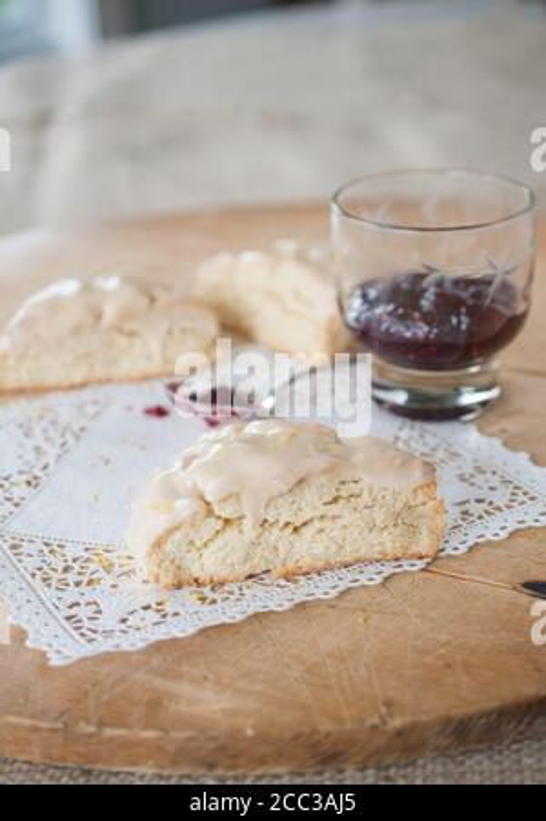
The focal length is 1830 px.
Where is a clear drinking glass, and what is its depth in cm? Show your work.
Position in the image: (435, 283)
Endpoints: (432, 172), (439, 419)
Size in pixels = √((439 - 432)² + (419 - 172)²) = 247 px
True size ≈ 9.2 cm
Distance from the camera = focal length · true size / size in pixels = 1830 · 9.2 / 247 = 68.2 cm
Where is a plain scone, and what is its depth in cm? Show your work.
Position in the image: (288, 508)
Endpoints: (131, 523), (437, 494)
Size in pixels = √((437 - 131)² + (523 - 494)²) = 307 px
True size ≈ 9.8 cm
Distance from the camera = focal length · true size / size in pixels = 1830 · 9.8 / 307 = 58.4 cm
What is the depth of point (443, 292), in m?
0.67
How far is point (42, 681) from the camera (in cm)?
53.4
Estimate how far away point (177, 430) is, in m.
0.68
